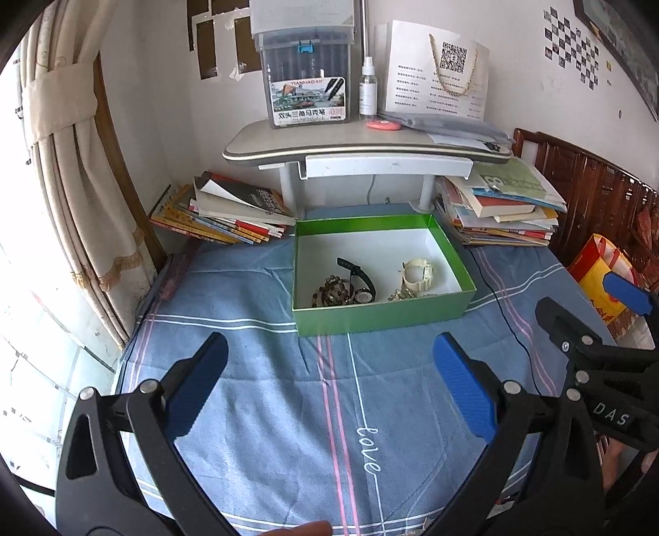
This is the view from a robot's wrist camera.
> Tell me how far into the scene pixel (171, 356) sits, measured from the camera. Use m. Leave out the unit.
0.346
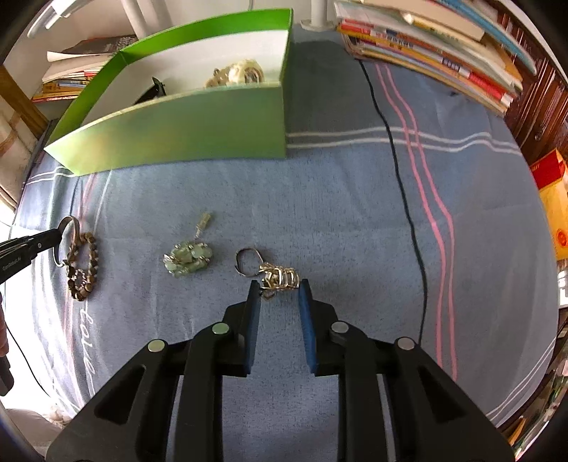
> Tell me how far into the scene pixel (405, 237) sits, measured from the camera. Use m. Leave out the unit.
0.143
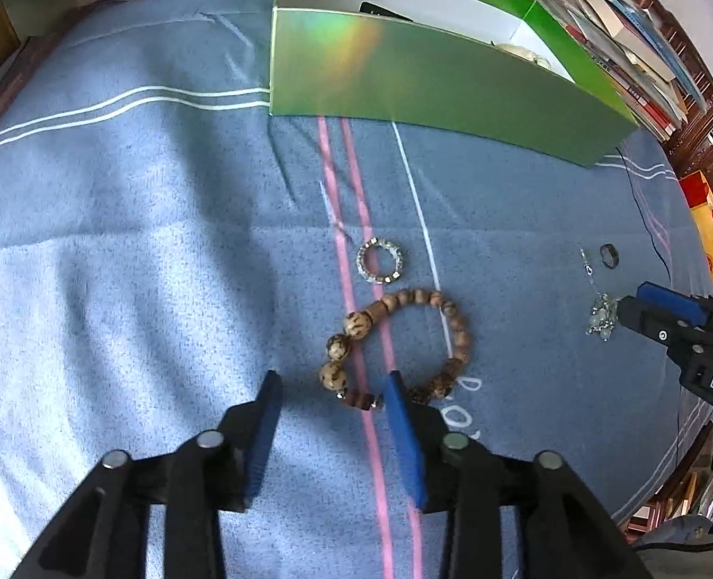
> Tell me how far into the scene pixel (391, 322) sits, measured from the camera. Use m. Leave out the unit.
0.148
